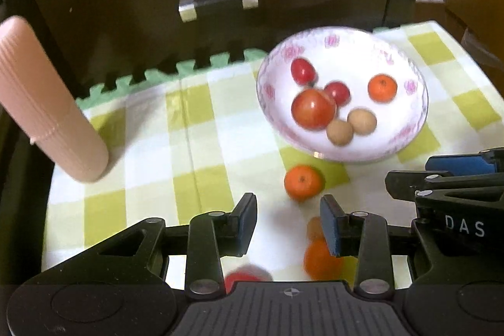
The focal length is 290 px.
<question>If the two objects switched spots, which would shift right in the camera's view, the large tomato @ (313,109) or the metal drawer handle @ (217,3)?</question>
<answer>The metal drawer handle.</answer>
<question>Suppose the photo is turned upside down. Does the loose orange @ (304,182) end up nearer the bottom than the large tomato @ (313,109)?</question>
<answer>No.</answer>
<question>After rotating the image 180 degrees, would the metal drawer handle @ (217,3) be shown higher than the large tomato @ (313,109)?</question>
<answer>No.</answer>
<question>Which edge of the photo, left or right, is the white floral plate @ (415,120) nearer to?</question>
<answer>Right.</answer>
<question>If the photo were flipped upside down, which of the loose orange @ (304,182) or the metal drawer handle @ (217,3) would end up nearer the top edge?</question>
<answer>The loose orange.</answer>
